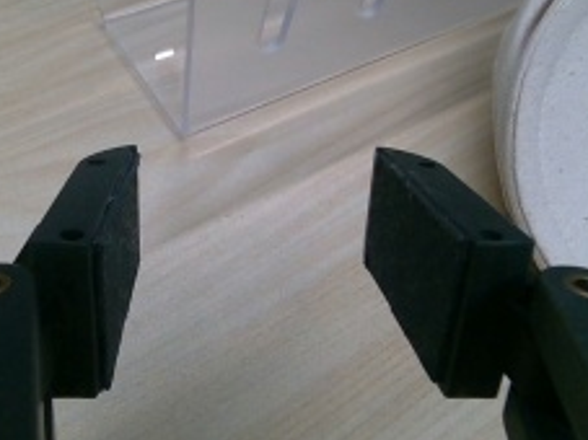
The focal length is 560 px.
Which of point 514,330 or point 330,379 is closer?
point 514,330

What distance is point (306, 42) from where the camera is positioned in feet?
0.57

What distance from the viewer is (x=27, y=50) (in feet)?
0.60

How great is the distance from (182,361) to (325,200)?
6.6cm

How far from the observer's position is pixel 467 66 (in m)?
0.22

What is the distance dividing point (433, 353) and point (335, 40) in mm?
122

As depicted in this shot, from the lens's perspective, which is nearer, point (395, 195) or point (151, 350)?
point (395, 195)

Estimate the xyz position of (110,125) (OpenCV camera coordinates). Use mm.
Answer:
(-60, -31, 175)

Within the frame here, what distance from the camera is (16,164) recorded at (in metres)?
0.16

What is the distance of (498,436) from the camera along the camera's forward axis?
149mm

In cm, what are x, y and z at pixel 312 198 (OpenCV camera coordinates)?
(0.5, -0.7, 17.6)

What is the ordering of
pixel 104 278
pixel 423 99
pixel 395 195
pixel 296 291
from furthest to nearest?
pixel 423 99 → pixel 296 291 → pixel 395 195 → pixel 104 278

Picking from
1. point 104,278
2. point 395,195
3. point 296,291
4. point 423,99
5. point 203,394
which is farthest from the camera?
point 423,99

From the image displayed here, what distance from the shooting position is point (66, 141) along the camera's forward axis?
16.8 cm

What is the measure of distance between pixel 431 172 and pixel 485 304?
27 mm

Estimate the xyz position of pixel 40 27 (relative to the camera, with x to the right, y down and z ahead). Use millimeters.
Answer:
(-92, -70, 191)

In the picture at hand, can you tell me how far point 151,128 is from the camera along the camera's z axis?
0.582 ft

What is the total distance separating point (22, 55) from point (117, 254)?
13.2 centimetres

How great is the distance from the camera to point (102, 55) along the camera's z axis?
0.19 metres

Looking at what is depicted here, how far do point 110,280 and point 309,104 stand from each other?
5.10 inches

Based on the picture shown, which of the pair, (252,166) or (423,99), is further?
(423,99)

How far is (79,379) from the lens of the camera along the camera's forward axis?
8.0cm
